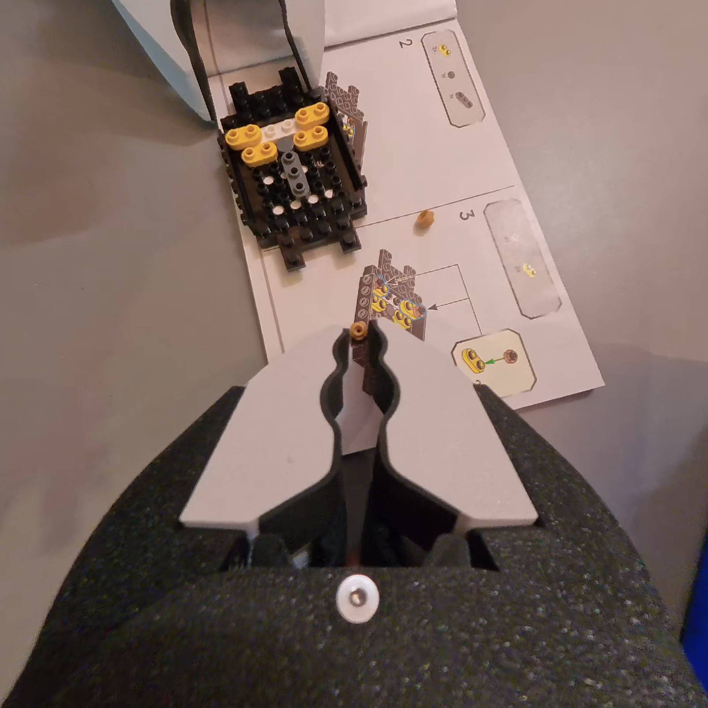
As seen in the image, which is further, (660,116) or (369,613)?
(660,116)

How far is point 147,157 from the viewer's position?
0.574 ft

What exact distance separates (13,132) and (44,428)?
150 millimetres

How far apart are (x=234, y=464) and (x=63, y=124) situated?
21.0 centimetres

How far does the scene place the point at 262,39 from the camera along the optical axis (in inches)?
7.05

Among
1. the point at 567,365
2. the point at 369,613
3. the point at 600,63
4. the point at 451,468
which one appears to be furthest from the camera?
the point at 600,63

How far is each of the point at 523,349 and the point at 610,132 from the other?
0.114 m

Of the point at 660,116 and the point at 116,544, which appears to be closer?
the point at 116,544

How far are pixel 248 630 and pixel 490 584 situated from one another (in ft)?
0.110

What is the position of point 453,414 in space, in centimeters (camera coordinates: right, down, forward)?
(2.4, 1.5, 8.5)

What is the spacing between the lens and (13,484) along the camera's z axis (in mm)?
149

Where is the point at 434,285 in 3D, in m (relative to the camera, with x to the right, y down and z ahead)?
(0.035, -0.030, 0.153)

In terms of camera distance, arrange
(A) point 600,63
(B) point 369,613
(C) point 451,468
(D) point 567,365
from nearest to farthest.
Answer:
1. (B) point 369,613
2. (C) point 451,468
3. (D) point 567,365
4. (A) point 600,63

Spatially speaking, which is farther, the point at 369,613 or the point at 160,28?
the point at 160,28

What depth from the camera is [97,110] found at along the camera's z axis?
0.182 metres

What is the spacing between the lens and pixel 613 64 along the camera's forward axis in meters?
0.169

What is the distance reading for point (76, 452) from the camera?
150 mm

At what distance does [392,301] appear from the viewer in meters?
0.152

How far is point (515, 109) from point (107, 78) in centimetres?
20.4

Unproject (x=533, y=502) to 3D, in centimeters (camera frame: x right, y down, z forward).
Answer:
(3.3, 2.8, 6.5)

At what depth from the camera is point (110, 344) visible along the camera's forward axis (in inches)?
6.23

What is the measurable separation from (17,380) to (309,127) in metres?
0.169

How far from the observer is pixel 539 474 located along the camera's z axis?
0.070 meters
